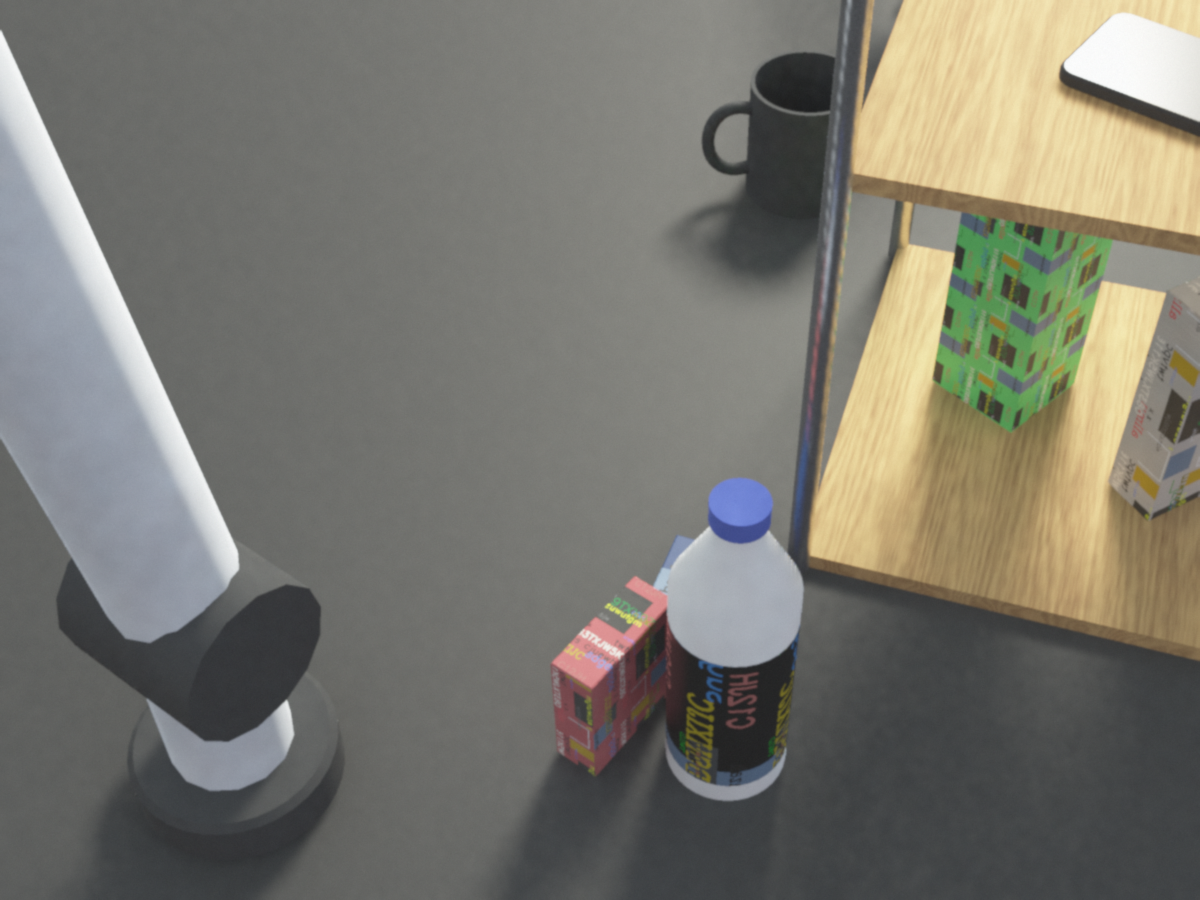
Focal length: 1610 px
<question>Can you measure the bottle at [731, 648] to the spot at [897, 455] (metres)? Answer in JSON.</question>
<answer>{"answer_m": 0.31}</answer>
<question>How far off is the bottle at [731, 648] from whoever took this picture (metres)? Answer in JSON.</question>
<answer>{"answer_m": 0.79}</answer>
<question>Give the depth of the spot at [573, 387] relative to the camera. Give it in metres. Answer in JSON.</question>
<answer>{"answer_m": 1.12}</answer>
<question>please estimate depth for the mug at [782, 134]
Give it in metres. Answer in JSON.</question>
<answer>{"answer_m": 1.19}</answer>
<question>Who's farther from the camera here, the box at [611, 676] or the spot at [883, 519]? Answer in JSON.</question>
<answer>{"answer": "spot at [883, 519]"}</answer>
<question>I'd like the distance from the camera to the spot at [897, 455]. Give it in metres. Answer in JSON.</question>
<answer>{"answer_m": 1.05}</answer>
